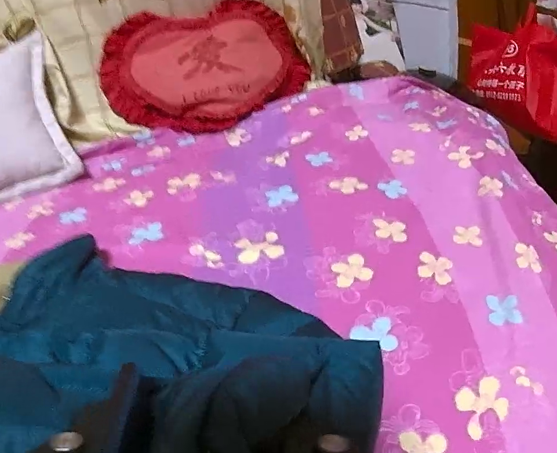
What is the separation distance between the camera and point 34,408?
129 millimetres

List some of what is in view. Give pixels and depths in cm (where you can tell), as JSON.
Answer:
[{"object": "red bag", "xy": [518, 67]}, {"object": "jacket", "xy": [25, 351], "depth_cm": 17.5}]

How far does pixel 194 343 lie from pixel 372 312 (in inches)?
5.65

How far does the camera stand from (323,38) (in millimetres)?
679

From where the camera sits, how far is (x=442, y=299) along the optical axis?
0.272 meters

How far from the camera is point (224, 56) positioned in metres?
0.686

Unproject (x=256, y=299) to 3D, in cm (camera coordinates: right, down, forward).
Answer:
(-1.5, 4.9, 23.9)

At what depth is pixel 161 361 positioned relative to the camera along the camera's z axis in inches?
6.76

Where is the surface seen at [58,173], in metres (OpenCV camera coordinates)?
(-0.376, -0.107, 0.532)

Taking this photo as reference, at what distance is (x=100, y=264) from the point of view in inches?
10.87

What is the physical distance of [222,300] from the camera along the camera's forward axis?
0.777ft

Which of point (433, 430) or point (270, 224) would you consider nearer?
point (433, 430)

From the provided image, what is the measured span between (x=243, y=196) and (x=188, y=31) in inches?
20.35

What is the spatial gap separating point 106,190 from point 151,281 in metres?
0.257

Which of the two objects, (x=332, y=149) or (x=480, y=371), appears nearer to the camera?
(x=480, y=371)

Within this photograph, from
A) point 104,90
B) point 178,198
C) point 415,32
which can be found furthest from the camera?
point 415,32

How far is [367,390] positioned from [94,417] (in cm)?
12.8

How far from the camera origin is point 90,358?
17.0cm
